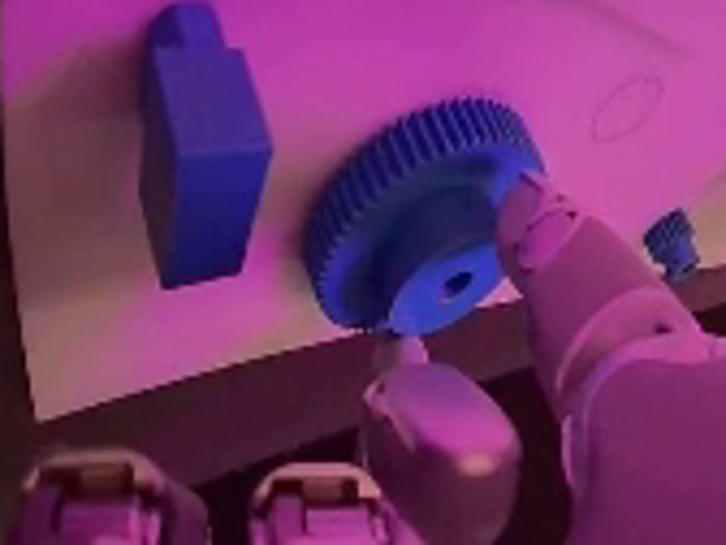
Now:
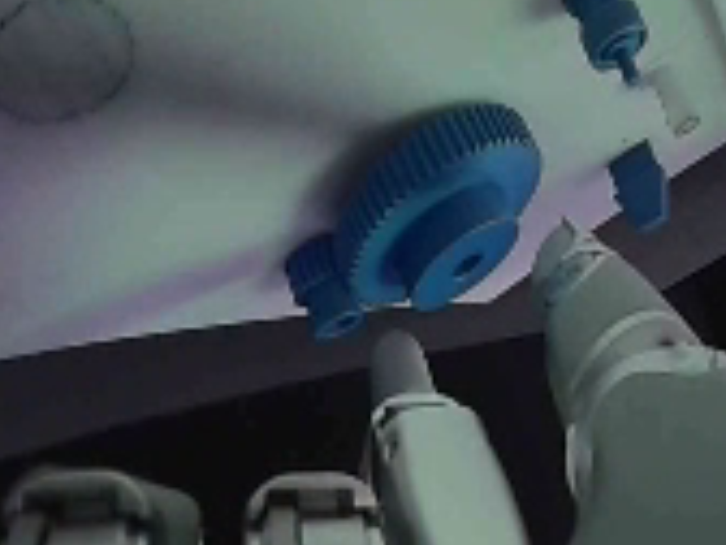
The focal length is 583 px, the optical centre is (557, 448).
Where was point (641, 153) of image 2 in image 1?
out of view
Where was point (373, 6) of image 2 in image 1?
out of view
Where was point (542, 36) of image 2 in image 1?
out of view
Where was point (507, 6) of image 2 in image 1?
out of view
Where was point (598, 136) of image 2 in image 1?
out of view
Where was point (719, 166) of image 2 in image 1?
out of view
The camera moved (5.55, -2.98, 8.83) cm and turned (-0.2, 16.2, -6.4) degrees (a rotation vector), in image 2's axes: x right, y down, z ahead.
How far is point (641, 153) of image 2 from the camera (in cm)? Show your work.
In image 1: out of view, so can't triangulate
Depth by eye ≈ 20.4 cm
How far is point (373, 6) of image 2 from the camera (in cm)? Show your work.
In image 1: out of view, so can't triangulate
Depth by eye ≈ 8.8 cm
